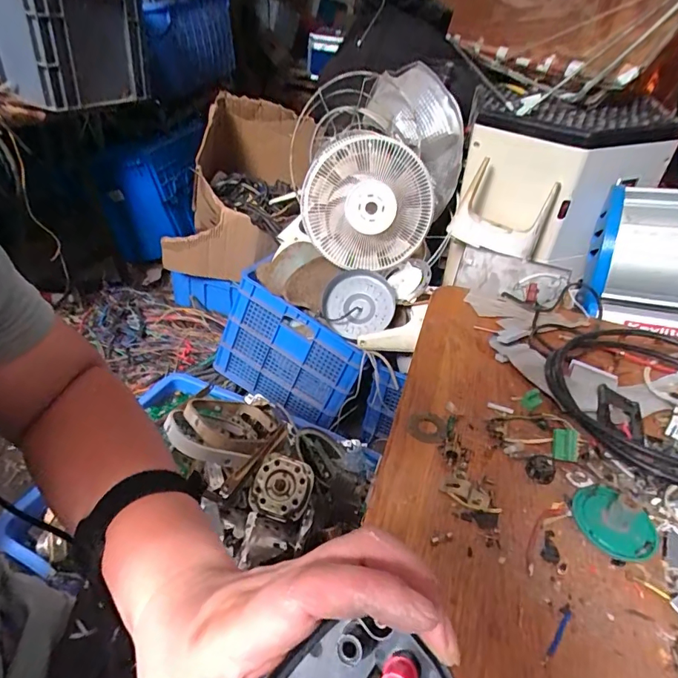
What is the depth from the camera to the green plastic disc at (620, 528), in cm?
38.2
